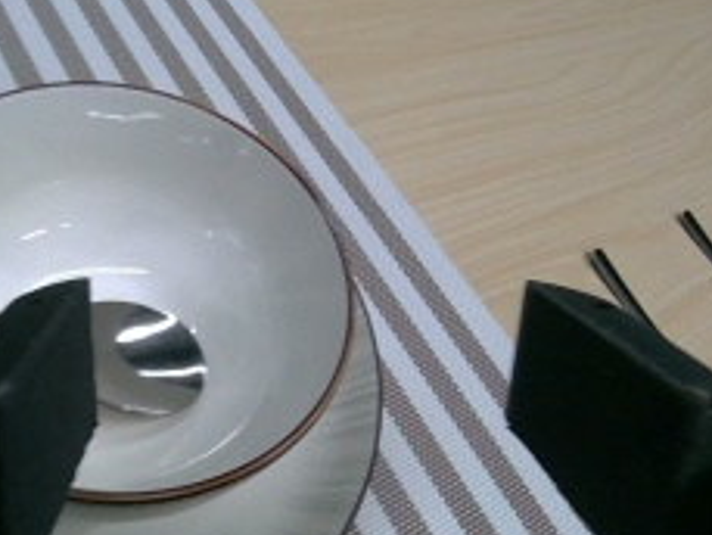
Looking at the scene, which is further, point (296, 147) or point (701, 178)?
point (701, 178)

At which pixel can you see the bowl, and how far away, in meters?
[101,194], 0.190 meters

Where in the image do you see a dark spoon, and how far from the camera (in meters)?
[150, 356], 0.197 meters

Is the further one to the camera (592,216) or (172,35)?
(592,216)

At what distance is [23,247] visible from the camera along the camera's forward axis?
182mm

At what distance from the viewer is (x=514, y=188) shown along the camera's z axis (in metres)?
0.354

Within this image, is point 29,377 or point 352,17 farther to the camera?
point 352,17

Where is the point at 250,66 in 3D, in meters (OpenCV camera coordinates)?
(-0.052, -0.098, 0.327)

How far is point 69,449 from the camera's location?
0.084 m

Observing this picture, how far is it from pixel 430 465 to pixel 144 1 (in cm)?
25.3

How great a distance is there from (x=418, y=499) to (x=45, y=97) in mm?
174

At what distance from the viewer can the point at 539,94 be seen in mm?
413

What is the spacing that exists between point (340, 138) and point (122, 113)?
0.501 ft

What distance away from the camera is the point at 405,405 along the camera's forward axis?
0.254 meters

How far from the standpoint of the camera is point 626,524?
0.083 m

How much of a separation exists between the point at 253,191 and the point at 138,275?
46 millimetres

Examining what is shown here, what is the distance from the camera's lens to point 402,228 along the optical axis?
305 millimetres

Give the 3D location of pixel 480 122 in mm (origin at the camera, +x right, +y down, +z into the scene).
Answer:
(64, -76, 374)

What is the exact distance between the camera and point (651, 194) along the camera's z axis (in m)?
0.398
